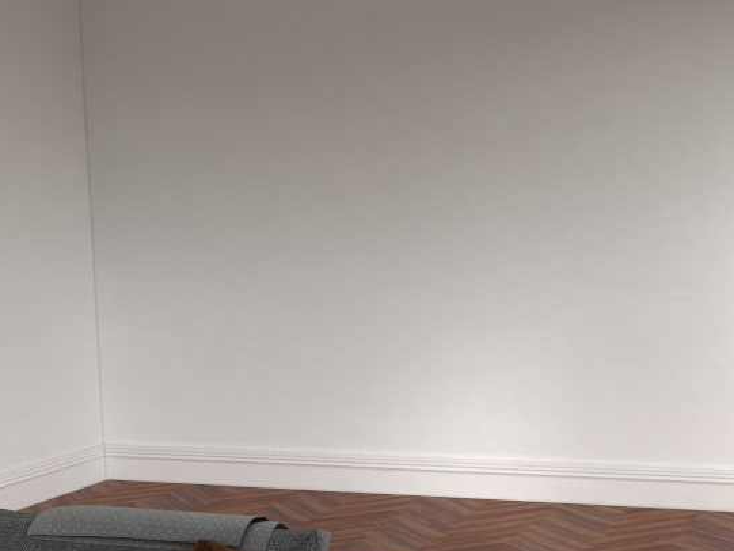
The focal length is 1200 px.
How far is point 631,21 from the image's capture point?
675cm

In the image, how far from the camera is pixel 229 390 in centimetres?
773

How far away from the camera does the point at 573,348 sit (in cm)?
691

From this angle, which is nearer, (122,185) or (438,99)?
(438,99)

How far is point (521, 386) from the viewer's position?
7.03m

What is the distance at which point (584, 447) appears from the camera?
6.91m

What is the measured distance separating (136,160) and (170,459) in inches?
76.9

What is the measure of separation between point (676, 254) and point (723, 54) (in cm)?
109

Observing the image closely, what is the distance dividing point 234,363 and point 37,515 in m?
4.23

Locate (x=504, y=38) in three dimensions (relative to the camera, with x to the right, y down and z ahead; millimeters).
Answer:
(783, -1341, 7010)

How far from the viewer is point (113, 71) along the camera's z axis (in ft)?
26.1

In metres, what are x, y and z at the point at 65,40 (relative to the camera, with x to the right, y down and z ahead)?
(-1.91, -1.48, 7.86)

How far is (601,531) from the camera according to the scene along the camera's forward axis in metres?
6.23

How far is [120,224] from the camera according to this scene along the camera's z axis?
7.97m

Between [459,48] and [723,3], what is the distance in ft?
4.86

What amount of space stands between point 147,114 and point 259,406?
2.00 m

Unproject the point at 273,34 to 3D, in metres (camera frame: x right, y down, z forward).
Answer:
(-0.57, -1.46, 7.53)

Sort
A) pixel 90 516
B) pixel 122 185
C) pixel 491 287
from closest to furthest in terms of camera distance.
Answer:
pixel 90 516 → pixel 491 287 → pixel 122 185

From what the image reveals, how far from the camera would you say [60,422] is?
301 inches

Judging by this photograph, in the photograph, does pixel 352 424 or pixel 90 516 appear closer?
pixel 90 516

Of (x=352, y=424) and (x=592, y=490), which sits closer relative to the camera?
(x=592, y=490)

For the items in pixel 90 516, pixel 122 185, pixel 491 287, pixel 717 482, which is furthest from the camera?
pixel 122 185

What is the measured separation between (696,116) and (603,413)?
1.72m
